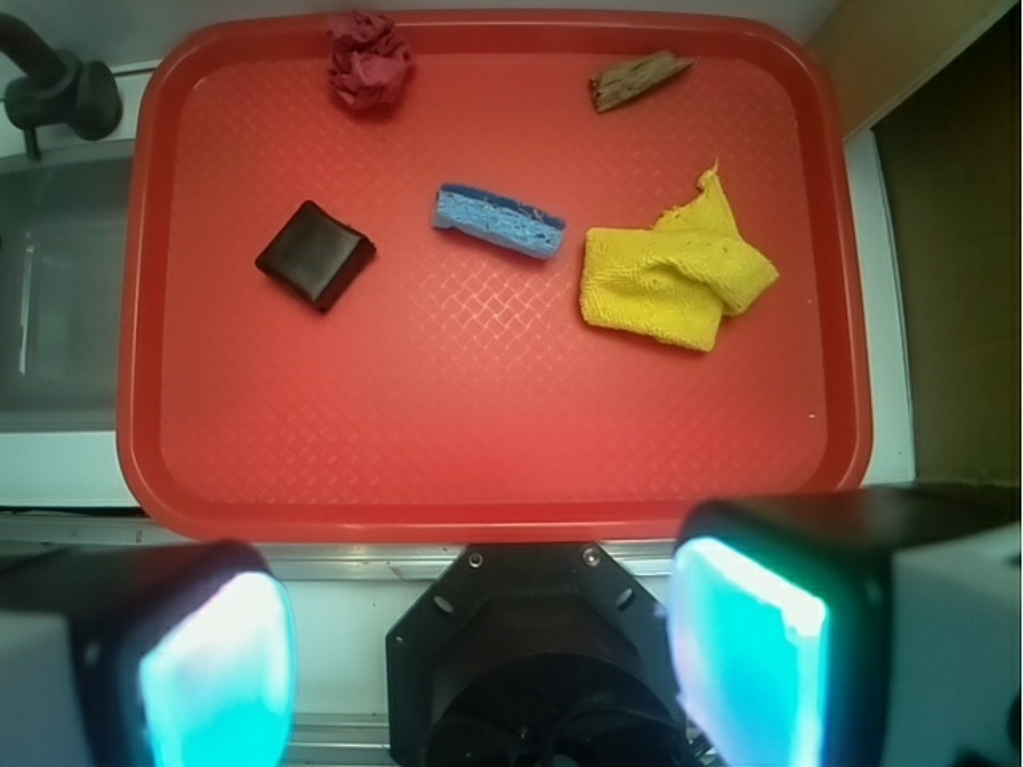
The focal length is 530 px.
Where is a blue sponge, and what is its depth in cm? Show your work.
Position in the image: (497, 219)
Edge pixels: (437, 202), (561, 240)
Apparent size = √((561 − 437)² + (240 − 202)²) = 130 px
True size ≈ 7.0 cm
Distance from the camera = focal length × true size / apparent size = 530 × 7.0 / 130 = 28.5 cm
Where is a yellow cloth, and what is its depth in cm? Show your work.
Position in the image: (670, 270)
Edge pixels: (587, 322), (744, 241)
Apparent size = √((744 − 587)² + (322 − 241)²) = 177 px
True size ≈ 9.7 cm
Distance from the camera = focal length × true size / apparent size = 530 × 9.7 / 177 = 29.0 cm
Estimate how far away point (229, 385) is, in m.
0.29
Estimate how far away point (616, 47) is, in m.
0.31
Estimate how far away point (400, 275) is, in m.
0.29
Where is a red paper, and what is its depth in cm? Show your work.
Position in the image: (368, 63)
Edge pixels: (331, 62), (411, 59)
Apparent size = √((411 − 331)² + (62 − 59)²) = 80 px
True size ≈ 4.5 cm
Distance from the camera = focal length × true size / apparent size = 530 × 4.5 / 80 = 29.8 cm
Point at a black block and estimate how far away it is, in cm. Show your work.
Position in the image: (317, 251)
Edge pixels: (281, 230), (351, 280)
Apparent size = √((351 − 281)² + (280 − 230)²) = 86 px
True size ≈ 4.6 cm
Distance from the camera = focal length × true size / apparent size = 530 × 4.6 / 86 = 28.3 cm
